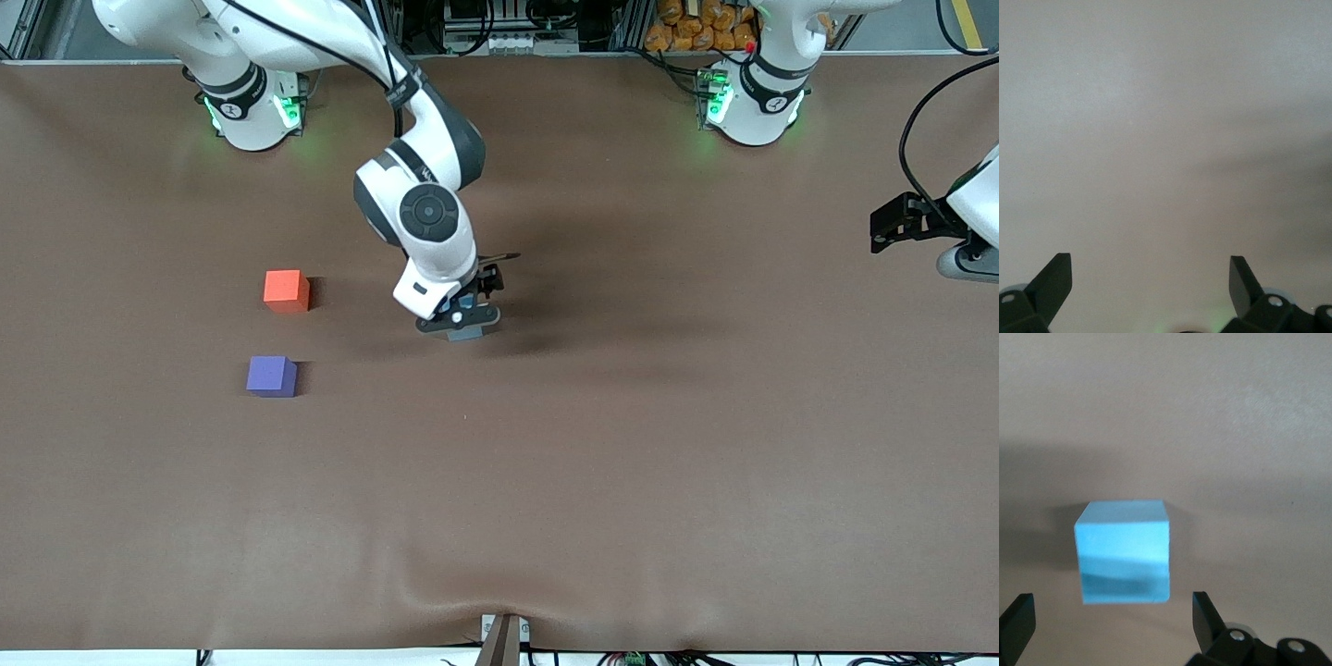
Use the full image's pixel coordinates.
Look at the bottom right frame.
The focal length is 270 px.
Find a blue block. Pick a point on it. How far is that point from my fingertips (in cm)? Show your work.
Where the fingertips would meet: at (1114, 598), depth ≈ 16.4 cm
Blue block: at (1123, 551), depth ≈ 17.3 cm
Forward = object depth - fingertip depth = 17.3 - 16.4 = 0.9 cm
Right of the fingertips ≈ 0.6 cm
Down from the fingertips ≈ -2.7 cm
Total distance = √(forward² + right² + down²) = √(0.9² + 0.6² + (-2.7)²) = 2.9 cm
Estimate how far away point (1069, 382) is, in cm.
20.6
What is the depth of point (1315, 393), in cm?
20.4
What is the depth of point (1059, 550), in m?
0.239
